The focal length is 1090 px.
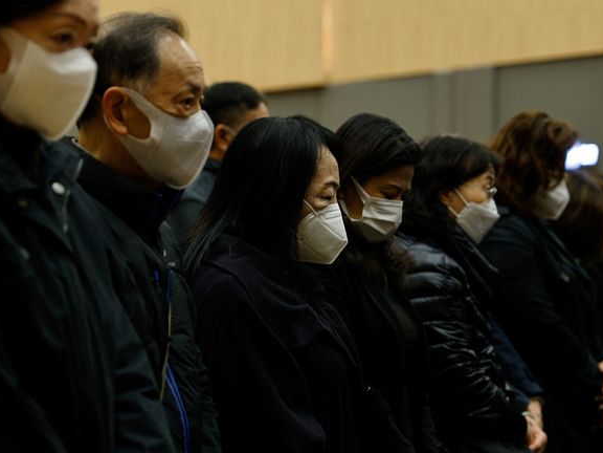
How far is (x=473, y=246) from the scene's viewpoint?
4108 millimetres

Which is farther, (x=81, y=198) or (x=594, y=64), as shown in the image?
(x=594, y=64)

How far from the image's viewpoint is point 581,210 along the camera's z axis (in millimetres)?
5581

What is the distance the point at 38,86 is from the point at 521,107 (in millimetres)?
8620

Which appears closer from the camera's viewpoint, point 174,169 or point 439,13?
point 174,169

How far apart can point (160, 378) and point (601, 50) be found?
824cm

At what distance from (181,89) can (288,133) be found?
56 centimetres

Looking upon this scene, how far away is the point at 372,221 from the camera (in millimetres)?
3443

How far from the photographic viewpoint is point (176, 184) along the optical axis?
246 centimetres

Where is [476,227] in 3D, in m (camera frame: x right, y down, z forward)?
(0.70, 0.00, 4.38)

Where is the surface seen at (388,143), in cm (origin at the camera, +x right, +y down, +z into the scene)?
(28, -26, 348)

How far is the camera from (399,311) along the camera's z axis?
3442mm

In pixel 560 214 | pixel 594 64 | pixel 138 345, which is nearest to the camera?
pixel 138 345

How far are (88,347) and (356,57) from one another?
9395mm

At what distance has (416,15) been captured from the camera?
10.7m

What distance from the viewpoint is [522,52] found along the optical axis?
10074 millimetres

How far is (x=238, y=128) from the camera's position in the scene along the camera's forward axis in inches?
174

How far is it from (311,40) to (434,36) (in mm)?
1313

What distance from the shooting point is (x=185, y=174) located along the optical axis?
2.46m

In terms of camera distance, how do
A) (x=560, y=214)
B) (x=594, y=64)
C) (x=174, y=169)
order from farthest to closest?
(x=594, y=64)
(x=560, y=214)
(x=174, y=169)

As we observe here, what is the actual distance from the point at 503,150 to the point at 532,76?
528cm

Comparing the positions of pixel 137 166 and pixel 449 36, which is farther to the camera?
pixel 449 36

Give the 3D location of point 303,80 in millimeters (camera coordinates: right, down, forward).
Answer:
(16, -1490, 11128)
